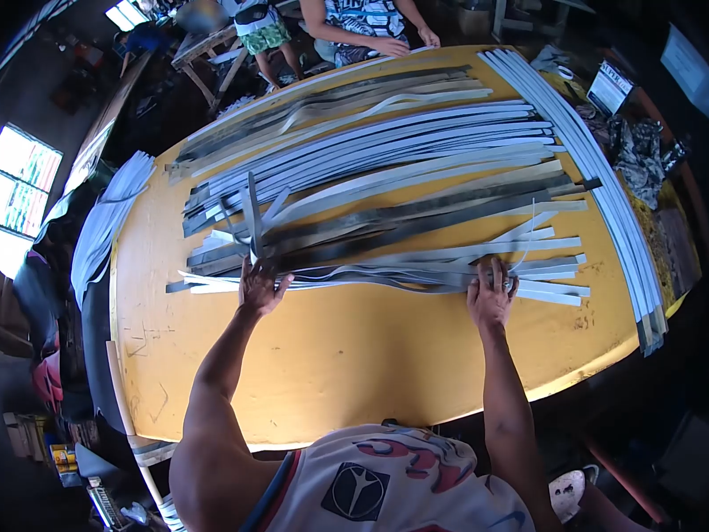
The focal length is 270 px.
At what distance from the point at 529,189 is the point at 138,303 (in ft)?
4.28

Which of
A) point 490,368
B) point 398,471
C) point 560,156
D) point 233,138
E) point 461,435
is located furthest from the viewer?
point 233,138

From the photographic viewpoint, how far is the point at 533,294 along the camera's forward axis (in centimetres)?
52.3

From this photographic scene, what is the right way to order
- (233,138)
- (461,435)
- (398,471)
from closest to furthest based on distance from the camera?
(398,471)
(461,435)
(233,138)

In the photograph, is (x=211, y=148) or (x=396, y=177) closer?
(x=396, y=177)

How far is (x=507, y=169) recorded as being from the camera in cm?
61.4

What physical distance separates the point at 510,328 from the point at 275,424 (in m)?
0.62

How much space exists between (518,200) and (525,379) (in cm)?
43.8

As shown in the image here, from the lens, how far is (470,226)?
0.60m

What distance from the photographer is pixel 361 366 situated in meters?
0.58

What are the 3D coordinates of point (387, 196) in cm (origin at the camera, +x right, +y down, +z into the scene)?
(8.0, -17.1, 65.5)

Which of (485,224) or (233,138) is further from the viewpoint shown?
(233,138)

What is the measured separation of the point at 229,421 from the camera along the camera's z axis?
0.900 feet

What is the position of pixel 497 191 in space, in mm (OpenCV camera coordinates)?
(362, -194, 608)

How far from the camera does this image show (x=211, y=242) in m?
0.74

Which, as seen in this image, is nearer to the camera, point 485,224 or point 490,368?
point 490,368

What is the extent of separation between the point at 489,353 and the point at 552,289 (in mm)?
246

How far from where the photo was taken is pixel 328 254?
63.3 centimetres

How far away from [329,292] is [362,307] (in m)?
0.08

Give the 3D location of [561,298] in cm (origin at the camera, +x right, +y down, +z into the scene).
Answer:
(49.5, 6.9, 50.9)

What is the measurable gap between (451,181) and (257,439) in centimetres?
83.7

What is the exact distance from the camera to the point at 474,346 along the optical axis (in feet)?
1.81

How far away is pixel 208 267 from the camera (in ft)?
2.36
